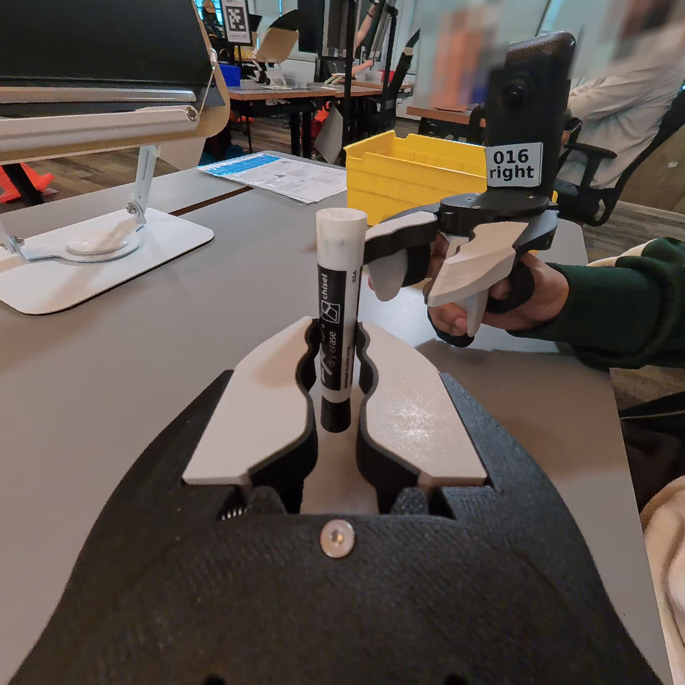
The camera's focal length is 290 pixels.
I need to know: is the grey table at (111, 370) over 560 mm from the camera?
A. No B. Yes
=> A. No
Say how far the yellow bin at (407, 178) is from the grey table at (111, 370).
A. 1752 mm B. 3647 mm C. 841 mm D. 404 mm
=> D. 404 mm
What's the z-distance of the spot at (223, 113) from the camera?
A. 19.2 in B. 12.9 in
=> B. 12.9 in
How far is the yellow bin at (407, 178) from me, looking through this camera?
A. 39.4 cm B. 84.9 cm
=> A. 39.4 cm
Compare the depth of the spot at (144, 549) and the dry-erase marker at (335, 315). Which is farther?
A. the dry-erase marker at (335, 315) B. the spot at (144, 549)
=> A. the dry-erase marker at (335, 315)
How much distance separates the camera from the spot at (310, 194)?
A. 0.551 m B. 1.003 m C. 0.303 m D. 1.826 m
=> A. 0.551 m
